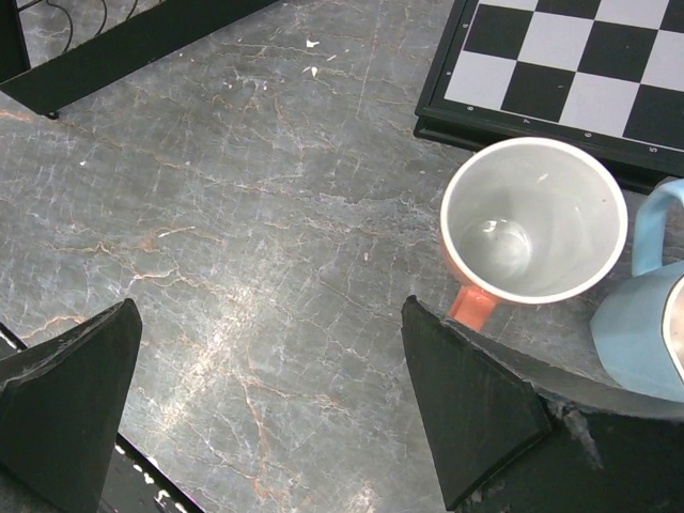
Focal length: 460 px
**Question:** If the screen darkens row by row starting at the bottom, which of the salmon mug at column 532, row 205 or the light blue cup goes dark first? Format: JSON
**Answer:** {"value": "the light blue cup"}

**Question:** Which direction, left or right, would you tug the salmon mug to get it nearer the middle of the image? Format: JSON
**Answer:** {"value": "left"}

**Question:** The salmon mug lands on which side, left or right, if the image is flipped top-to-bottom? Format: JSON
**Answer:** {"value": "right"}

